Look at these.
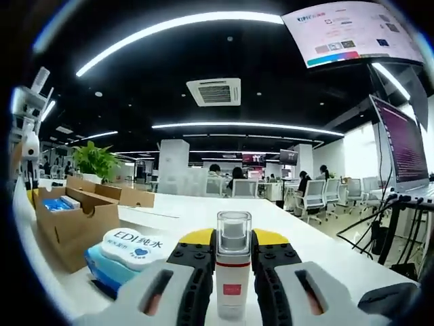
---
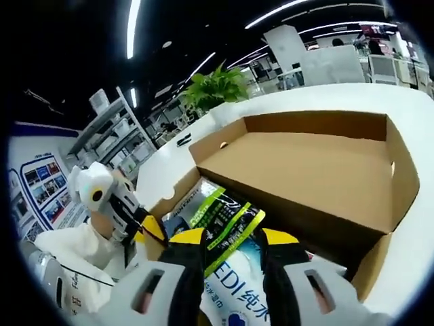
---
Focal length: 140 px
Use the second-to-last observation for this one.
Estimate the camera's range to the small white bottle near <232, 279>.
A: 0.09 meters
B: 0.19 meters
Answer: A: 0.09 meters
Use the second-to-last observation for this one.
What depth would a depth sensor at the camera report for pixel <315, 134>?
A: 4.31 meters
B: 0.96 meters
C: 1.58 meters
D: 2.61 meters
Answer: A: 4.31 meters
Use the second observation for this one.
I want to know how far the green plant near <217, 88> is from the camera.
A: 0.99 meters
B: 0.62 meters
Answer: B: 0.62 meters
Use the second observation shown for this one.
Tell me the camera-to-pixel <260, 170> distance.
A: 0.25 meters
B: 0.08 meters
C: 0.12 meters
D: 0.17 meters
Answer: D: 0.17 meters
